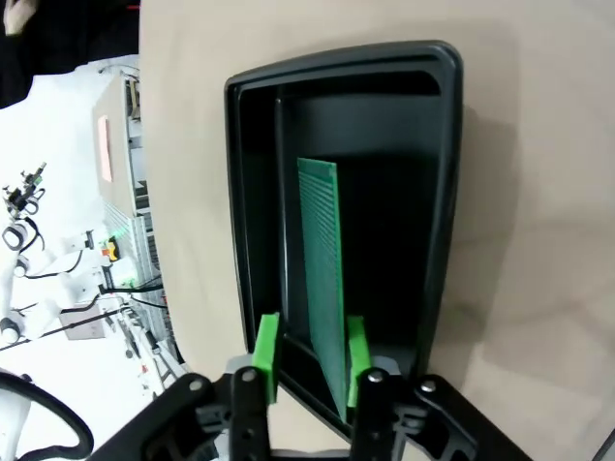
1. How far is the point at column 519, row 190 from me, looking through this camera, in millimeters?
109 mm
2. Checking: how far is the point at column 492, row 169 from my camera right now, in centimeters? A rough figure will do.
12 cm
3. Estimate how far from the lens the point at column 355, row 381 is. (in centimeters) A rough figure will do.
10 cm
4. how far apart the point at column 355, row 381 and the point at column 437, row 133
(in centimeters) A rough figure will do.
10 cm
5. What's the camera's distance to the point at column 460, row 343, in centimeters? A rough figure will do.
14 cm
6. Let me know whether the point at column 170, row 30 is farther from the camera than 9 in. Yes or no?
Yes
